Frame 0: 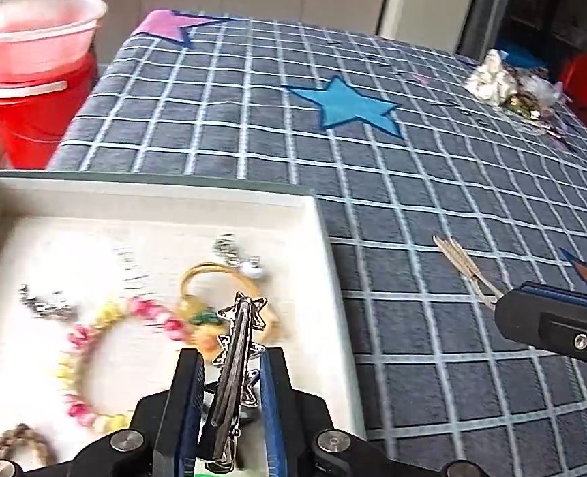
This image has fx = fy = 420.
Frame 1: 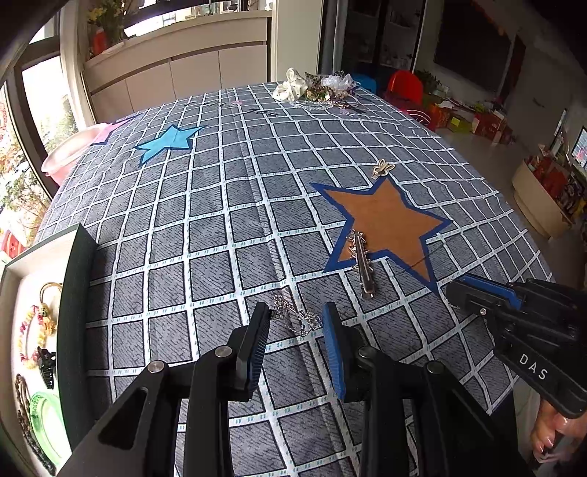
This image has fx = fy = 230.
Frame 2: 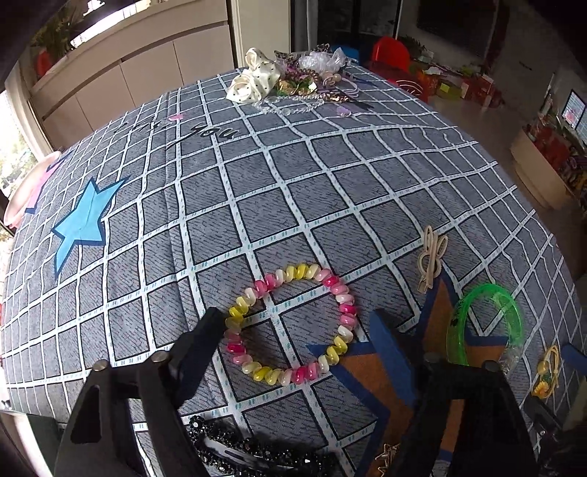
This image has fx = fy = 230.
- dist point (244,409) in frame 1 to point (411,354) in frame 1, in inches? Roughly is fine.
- approximately 5 in
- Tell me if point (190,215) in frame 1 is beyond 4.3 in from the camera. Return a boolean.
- true
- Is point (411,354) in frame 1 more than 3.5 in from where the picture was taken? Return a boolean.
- true
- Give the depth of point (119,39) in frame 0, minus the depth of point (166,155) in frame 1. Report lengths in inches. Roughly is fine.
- 42 in
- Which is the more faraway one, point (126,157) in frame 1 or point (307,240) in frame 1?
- point (126,157) in frame 1
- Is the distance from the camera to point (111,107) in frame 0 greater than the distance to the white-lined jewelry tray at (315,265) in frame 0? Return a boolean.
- true
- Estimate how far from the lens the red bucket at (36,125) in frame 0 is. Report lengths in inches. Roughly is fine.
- approximately 35 in
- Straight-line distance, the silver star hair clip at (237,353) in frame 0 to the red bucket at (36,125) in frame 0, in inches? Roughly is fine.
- approximately 40 in
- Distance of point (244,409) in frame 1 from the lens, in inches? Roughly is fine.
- approximately 4 in
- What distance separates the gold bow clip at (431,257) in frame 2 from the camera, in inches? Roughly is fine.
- approximately 5 in
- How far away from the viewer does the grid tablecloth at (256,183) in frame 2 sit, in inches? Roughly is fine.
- approximately 7 in
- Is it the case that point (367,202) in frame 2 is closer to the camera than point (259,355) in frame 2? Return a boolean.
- false
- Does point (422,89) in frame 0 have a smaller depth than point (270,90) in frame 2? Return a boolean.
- false
